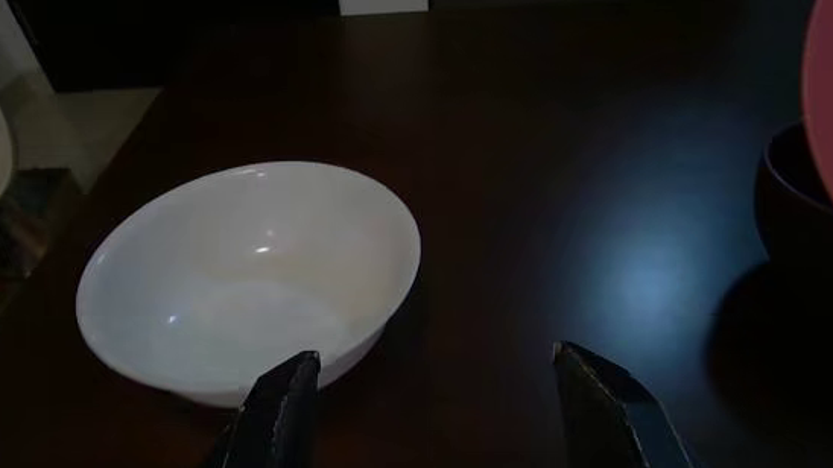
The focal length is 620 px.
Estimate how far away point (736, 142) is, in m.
0.39
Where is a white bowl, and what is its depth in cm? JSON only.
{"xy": [265, 262], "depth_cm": 32.0}
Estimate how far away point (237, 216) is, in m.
0.32
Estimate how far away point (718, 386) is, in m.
0.25
